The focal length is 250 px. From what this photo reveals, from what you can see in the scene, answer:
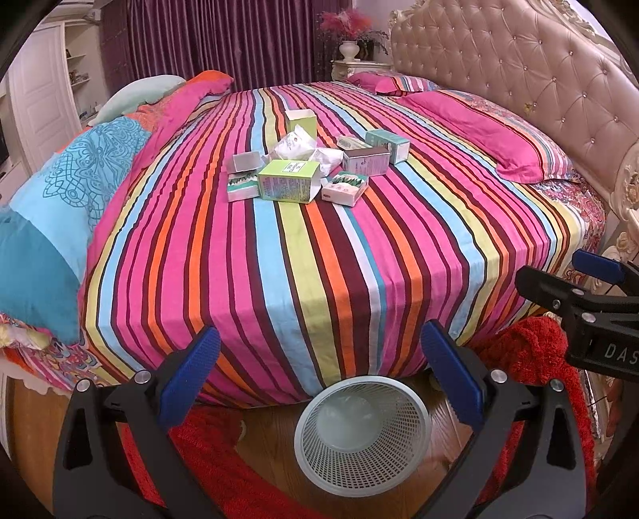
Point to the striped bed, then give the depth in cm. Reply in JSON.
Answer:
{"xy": [320, 256], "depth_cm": 29.8}

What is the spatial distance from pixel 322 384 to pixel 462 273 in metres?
0.289

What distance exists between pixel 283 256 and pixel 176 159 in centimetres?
48.2

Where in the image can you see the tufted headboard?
(519,60)

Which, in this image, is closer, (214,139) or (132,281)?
(132,281)

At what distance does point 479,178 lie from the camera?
1.417 feet

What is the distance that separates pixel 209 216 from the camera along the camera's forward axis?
0.357m

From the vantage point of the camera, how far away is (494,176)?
0.442 m

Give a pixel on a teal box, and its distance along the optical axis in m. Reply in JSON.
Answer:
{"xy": [388, 145], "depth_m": 0.426}

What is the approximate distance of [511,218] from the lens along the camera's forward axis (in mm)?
338

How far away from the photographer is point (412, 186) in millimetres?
399

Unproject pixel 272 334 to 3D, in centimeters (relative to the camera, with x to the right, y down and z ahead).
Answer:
(-5.5, 8.7, 27.5)

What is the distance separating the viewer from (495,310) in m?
0.365

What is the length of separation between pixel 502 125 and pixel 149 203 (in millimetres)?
950

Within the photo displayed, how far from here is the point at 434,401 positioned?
22.41 inches

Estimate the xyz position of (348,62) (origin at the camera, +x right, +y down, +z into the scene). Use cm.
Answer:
(22.1, -149.2, 140.6)

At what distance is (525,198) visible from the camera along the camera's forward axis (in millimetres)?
385

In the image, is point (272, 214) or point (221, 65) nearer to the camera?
point (272, 214)

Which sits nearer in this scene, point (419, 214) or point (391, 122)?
point (419, 214)

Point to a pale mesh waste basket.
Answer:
[362, 435]

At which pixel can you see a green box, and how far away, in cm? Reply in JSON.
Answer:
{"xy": [286, 181], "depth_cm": 34.2}

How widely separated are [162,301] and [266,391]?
0.728 feet
